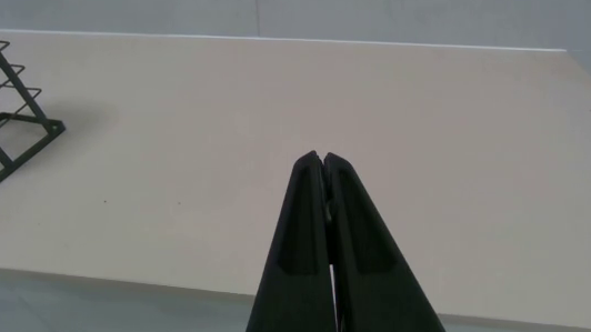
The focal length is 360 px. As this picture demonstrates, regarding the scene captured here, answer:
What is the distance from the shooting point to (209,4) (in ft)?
2.394

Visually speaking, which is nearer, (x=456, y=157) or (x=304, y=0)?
(x=456, y=157)

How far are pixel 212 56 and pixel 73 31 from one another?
359 mm

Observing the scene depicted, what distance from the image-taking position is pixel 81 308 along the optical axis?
0.389m

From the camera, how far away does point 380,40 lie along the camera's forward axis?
0.739 meters

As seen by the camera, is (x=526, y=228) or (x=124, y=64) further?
(x=124, y=64)

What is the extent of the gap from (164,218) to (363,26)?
1.832ft

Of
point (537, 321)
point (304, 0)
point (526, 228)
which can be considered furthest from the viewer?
point (304, 0)

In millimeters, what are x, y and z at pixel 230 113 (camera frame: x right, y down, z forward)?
(-95, -76, 531)

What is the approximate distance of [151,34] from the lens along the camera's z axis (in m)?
0.767

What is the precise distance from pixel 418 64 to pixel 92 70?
0.582 meters

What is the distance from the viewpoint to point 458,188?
16.33 inches

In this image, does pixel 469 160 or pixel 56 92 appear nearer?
pixel 469 160

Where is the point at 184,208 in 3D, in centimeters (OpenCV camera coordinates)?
(-12.2, 4.7, 39.6)

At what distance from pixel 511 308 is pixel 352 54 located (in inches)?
19.73

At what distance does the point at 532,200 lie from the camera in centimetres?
40.0

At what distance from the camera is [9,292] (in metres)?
0.375

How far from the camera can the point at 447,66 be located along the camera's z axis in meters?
0.642

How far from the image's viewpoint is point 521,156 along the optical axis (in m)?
0.456

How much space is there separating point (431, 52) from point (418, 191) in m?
0.382

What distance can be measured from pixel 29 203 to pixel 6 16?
621mm

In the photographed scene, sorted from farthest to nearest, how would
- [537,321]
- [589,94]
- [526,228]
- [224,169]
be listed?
[589,94], [224,169], [526,228], [537,321]

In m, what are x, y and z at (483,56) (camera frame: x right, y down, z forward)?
(0.353, -0.206, 0.672)
